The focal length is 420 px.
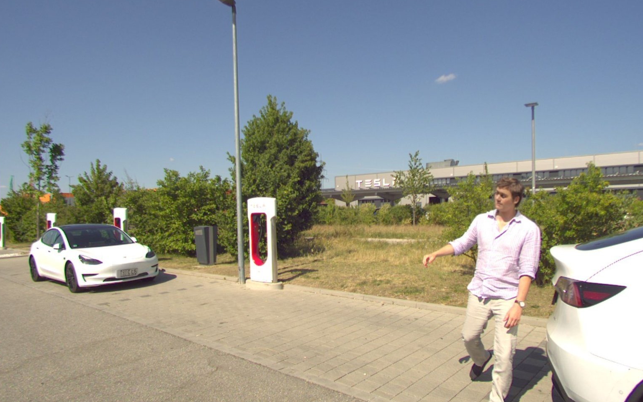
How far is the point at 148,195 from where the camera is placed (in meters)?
16.9

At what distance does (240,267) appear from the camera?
10.9 meters

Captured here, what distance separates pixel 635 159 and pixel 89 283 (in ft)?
219

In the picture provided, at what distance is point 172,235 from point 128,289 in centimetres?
704

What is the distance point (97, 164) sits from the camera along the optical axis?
103ft

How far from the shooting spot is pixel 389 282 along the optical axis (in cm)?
773

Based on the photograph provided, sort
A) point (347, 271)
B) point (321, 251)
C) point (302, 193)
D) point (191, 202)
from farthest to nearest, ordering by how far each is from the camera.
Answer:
point (302, 193) > point (191, 202) > point (321, 251) > point (347, 271)

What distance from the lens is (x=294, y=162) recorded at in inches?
635

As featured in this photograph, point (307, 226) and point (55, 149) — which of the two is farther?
point (55, 149)

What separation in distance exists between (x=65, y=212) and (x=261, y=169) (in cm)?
1506

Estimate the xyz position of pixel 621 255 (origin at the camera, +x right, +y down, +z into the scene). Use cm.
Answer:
(179, 31, 250)

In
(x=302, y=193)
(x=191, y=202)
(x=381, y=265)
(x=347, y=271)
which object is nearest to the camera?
(x=347, y=271)

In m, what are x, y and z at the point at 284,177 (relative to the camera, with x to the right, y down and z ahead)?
(-1.17, -0.70, 13.06)

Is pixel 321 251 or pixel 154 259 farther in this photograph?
pixel 321 251

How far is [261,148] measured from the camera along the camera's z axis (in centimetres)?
1587

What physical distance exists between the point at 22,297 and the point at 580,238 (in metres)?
9.66

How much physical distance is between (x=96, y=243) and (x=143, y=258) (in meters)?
1.49

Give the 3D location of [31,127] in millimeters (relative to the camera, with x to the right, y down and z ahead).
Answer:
(-13929, -3398, 20015)

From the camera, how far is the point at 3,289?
30.9ft

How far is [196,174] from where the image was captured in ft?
52.1

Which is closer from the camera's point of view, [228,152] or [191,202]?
[191,202]

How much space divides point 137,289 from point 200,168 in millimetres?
7246

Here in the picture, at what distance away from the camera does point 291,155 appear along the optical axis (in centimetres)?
1569
